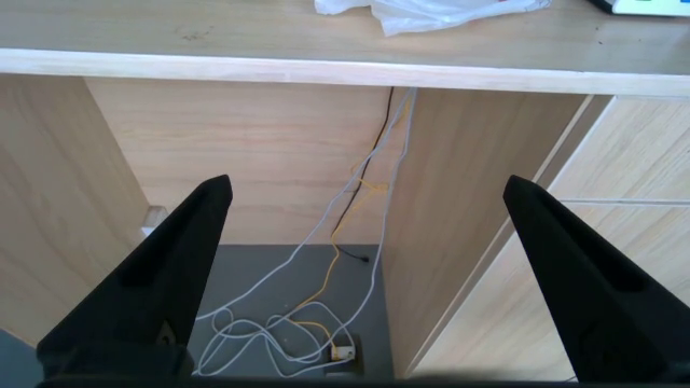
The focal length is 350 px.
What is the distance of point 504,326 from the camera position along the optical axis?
63.0cm

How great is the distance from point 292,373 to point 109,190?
2.287 feet

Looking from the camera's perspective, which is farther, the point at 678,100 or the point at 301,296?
the point at 301,296

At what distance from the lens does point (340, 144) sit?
0.93 metres

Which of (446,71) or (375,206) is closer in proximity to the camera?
(446,71)

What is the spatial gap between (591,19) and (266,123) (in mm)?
711

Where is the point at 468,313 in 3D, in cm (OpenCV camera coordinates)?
(21.5, 18.4, 58.6)

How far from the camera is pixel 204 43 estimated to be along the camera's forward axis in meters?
0.27

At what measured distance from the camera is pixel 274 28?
0.29 meters

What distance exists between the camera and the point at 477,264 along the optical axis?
51.3 cm

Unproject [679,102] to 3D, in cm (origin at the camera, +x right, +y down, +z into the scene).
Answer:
(31.6, -9.2, 32.2)

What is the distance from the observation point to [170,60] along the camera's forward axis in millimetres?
267

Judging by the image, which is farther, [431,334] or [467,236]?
[431,334]

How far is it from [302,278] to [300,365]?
0.26 m

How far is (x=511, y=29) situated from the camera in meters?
0.29

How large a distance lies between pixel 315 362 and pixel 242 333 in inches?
9.36

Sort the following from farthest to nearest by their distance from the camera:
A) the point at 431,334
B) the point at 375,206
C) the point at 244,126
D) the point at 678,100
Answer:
the point at 375,206 > the point at 244,126 > the point at 431,334 > the point at 678,100

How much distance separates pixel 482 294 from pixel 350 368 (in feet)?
2.02

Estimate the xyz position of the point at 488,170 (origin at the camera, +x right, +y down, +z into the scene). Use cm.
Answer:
(20.4, -4.3, 47.9)

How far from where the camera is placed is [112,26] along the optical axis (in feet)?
0.92

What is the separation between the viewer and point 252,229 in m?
1.20

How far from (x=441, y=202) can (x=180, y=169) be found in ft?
2.38

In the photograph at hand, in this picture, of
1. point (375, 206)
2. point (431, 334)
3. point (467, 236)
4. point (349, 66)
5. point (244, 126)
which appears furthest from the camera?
point (375, 206)
